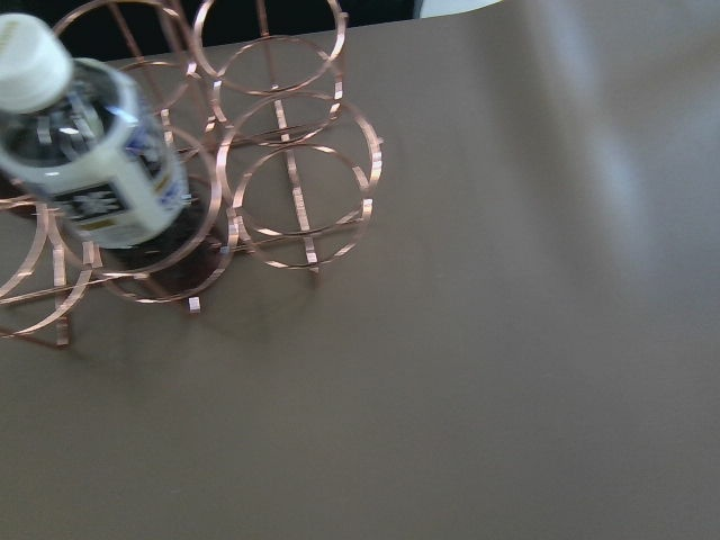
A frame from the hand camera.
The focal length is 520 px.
Operator: When you look at this picture and think about how far things are from the camera, which would you say is nearer, the point at column 440, row 160 or the point at column 167, row 488?
Robot: the point at column 167, row 488
Operator: Estimate how far from the lens the point at column 537, row 282 is. Roughly is fine.
Robot: 15 in
Operator: What is the direct line distance between the point at column 537, row 282 and the point at column 475, row 188? Roughly is fine.
Robot: 3 in
Operator: At what distance from the camera does the point at column 452, row 125 appear? Roughly is fine.
Robot: 16 in
Operator: The point at column 475, row 188 — depth? Roughly is fine.
Robot: 16 in
Operator: camera to the point at column 637, row 271 distance pls
Roughly is fine.
Robot: 15 in
Operator: Could you estimate how far the point at column 637, row 261 is from the camera? Roughly is fine.
Robot: 15 in
